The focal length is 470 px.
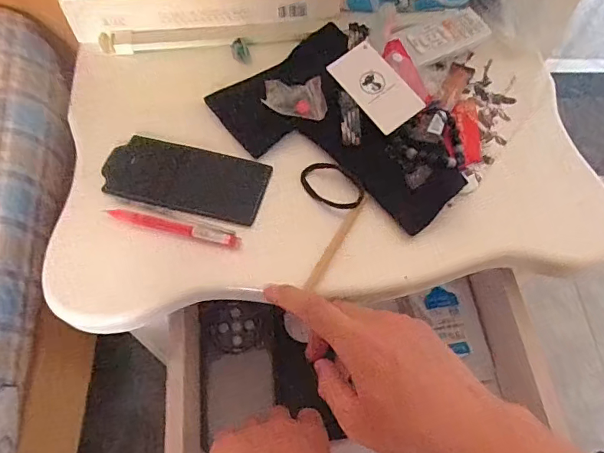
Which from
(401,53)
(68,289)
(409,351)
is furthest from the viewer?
(401,53)

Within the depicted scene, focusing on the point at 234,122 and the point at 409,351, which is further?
the point at 234,122

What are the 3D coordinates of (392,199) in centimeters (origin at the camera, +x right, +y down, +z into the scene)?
(8.2, -2.4, 42.1)

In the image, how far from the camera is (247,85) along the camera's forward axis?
491 mm

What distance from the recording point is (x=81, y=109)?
1.556 ft

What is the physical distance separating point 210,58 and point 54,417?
42.3cm

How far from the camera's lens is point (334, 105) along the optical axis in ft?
1.477

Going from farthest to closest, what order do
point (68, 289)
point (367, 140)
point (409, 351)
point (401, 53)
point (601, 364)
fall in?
1. point (601, 364)
2. point (401, 53)
3. point (367, 140)
4. point (68, 289)
5. point (409, 351)

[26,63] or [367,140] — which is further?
[26,63]

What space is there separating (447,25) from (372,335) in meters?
0.379

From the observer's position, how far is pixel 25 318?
1.446 feet

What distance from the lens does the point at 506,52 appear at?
0.515 meters

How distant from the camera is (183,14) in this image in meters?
0.510

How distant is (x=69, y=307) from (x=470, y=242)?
337 mm

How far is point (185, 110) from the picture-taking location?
478 mm

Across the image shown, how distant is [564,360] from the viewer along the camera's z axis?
0.833 meters

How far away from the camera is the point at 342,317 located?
1.027 feet

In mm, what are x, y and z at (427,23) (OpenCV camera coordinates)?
(139, -225, 517)

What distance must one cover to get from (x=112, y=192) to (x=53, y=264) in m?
0.076

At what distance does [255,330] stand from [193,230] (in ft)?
0.554

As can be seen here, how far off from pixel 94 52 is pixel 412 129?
33.9 cm

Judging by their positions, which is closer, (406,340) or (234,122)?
(406,340)

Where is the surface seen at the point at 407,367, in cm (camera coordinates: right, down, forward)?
(6.7, 8.9, 29.3)
